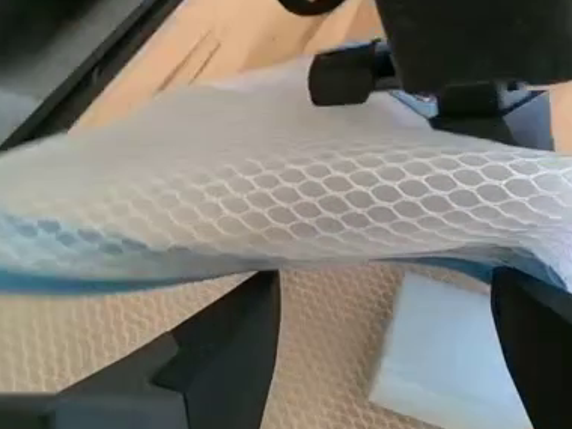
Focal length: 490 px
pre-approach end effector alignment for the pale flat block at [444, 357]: 2.5 cm right, 5.7 cm down
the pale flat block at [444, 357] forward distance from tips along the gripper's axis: 5.0 cm
